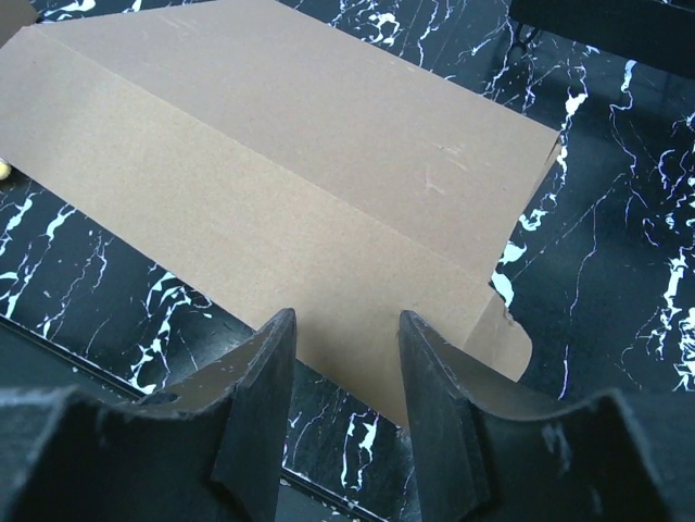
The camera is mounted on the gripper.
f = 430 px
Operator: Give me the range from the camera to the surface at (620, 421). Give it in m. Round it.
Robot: 0.03 m.
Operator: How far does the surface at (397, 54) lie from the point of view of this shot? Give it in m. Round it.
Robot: 0.39 m.
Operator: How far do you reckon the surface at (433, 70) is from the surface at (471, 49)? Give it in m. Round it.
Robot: 0.04 m.
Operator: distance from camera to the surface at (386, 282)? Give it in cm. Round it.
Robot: 16 cm.
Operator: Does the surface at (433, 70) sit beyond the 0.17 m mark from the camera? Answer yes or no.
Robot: Yes.
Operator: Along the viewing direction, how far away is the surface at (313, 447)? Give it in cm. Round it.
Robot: 27 cm.
